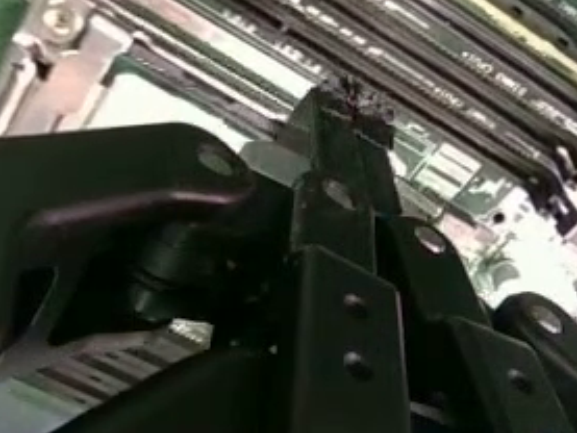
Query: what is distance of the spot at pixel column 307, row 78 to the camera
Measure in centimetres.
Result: The distance between the lens and the spot at pixel column 307, row 78 is 18.3 cm.
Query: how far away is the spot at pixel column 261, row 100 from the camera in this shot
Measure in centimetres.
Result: The spot at pixel column 261, row 100 has a depth from the camera of 18.4 cm.
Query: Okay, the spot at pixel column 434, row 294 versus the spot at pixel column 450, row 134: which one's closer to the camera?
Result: Checking the spot at pixel column 434, row 294 against the spot at pixel column 450, row 134, the one with less depth is the spot at pixel column 434, row 294.
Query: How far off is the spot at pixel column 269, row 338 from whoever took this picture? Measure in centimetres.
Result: The scene depth at the spot at pixel column 269, row 338 is 9.3 cm.
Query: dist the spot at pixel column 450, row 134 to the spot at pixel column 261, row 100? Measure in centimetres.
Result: Measured in 3D, the distance from the spot at pixel column 450, row 134 to the spot at pixel column 261, row 100 is 4.4 cm.
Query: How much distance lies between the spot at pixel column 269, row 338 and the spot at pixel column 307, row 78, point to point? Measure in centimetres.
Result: The real-world distance between the spot at pixel column 269, row 338 and the spot at pixel column 307, row 78 is approximately 10.0 cm.
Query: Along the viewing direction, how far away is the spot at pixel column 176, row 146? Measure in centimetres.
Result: The camera's distance to the spot at pixel column 176, row 146 comes out to 10.9 cm.
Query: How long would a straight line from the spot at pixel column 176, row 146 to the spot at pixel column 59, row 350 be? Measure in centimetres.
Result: The Euclidean distance from the spot at pixel column 176, row 146 to the spot at pixel column 59, row 350 measures 3.0 cm.
